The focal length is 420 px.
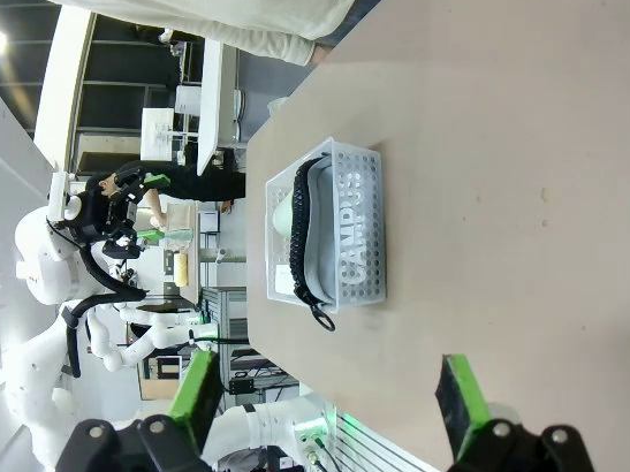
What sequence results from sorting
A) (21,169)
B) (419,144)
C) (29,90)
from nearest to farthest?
(419,144), (21,169), (29,90)

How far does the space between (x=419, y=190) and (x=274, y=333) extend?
60.0cm

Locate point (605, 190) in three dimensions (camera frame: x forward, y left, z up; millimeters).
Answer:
(244, -207, 32)

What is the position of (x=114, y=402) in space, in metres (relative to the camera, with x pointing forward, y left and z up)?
(3.878, 2.154, -1.806)

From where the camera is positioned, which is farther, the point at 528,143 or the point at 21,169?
the point at 21,169

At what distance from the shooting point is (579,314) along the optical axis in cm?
26.3

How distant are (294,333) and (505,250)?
55.4 cm

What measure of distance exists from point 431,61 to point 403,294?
0.271 metres

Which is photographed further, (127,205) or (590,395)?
(127,205)

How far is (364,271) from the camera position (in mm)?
501

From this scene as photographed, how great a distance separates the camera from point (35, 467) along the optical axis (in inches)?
108.30

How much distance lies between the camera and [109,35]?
4.145 metres

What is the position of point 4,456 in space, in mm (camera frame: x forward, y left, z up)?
(2224, 2391, -1721)

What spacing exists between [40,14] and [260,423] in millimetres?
5330

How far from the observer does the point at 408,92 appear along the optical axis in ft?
1.540

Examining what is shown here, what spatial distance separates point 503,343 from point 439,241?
0.429 ft

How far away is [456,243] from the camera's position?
0.397 metres

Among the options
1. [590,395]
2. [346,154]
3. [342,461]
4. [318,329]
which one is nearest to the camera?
[590,395]

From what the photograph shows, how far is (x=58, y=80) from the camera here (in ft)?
13.289

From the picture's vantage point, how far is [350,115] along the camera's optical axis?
604 millimetres

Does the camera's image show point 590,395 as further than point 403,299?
No

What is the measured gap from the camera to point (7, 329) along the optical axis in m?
2.707

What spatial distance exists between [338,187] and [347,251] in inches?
3.09
